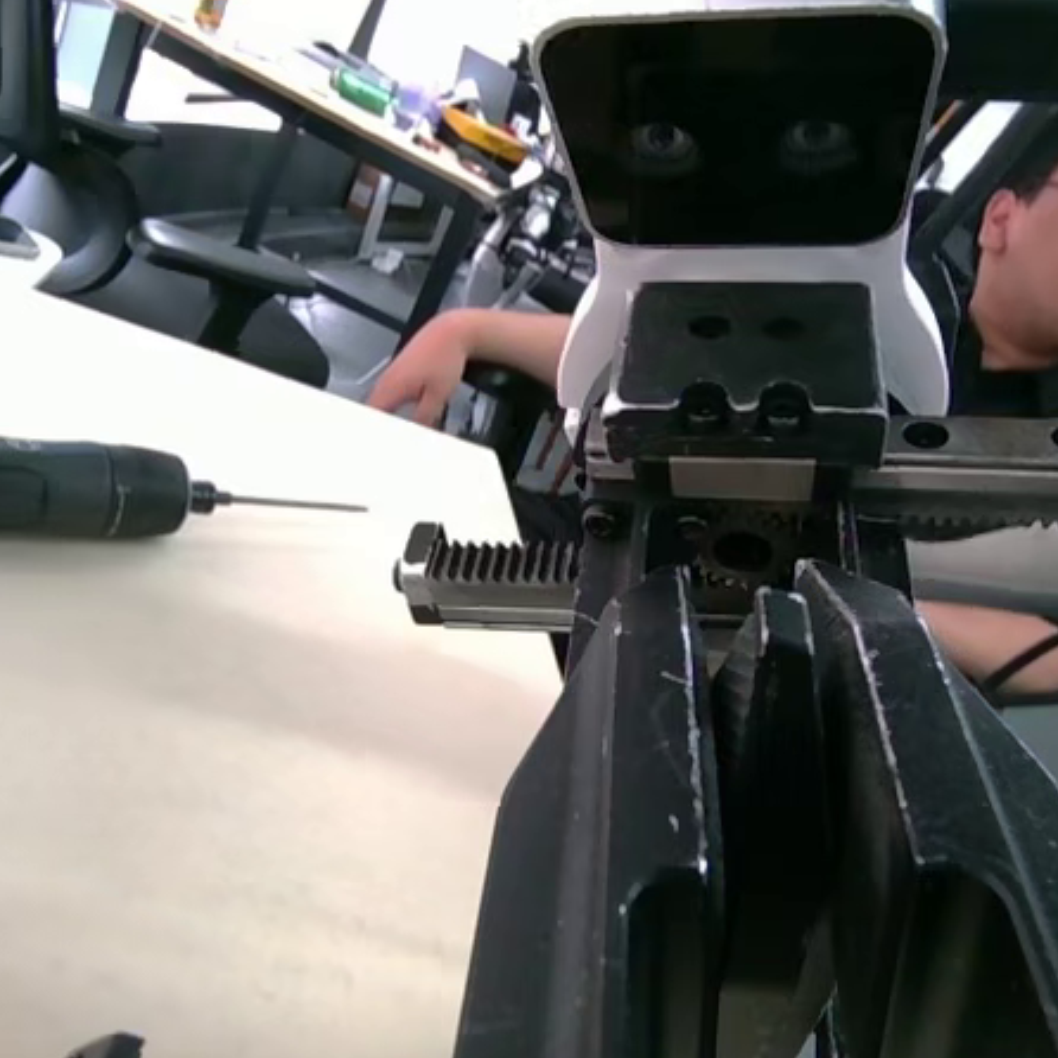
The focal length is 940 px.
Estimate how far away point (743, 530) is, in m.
0.13
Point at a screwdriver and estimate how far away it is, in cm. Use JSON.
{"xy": [55, 487], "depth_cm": 36.5}
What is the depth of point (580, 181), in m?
0.12
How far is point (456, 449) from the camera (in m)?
0.65
